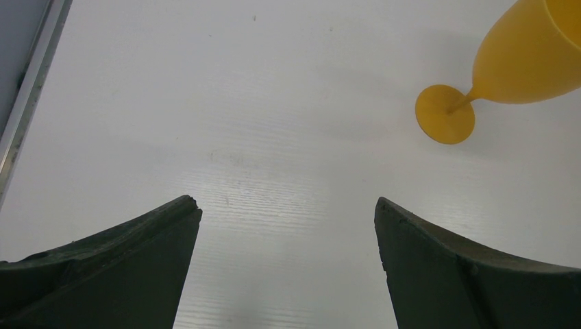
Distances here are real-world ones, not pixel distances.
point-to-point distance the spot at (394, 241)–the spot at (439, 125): 27.2 centimeters
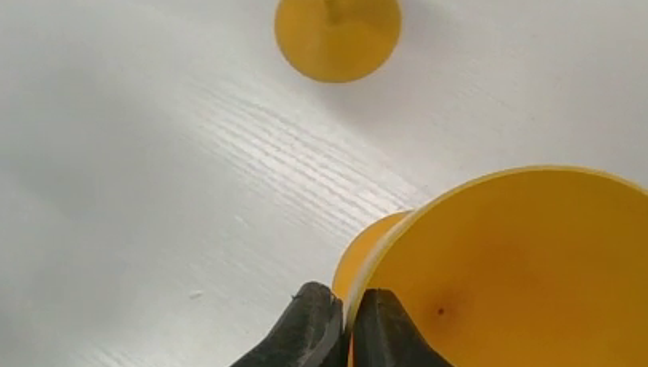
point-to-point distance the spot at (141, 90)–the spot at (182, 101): 2.7 centimeters
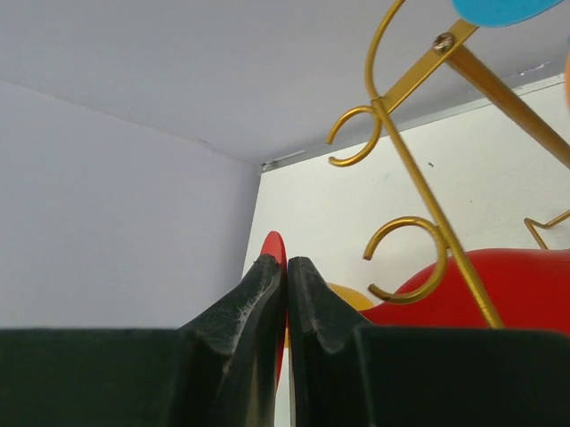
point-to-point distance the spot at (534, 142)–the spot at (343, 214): 32.9 centimeters
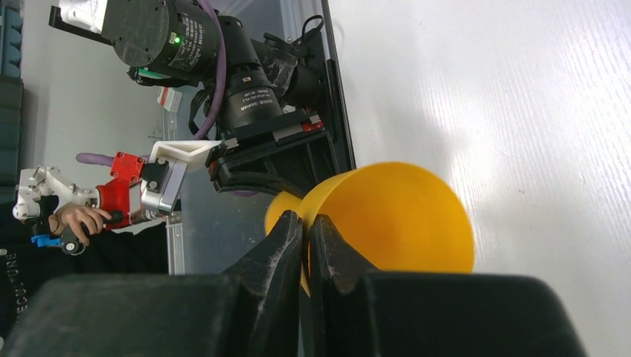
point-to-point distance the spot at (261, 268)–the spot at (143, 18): 23.3 centimeters
